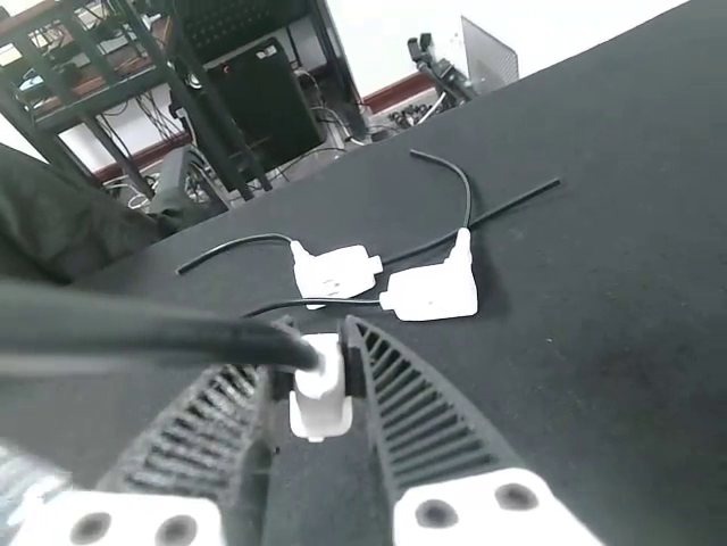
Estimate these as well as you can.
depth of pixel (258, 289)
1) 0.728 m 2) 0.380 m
2) 0.380 m
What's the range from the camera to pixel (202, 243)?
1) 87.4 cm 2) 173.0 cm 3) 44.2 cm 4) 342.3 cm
3) 44.2 cm
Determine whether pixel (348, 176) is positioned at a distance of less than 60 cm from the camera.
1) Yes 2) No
1) Yes
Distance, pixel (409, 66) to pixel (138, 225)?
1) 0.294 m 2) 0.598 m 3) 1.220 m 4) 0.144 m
3) 1.220 m
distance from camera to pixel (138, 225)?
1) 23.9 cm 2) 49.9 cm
2) 49.9 cm
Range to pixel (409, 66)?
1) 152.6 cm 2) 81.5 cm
1) 152.6 cm
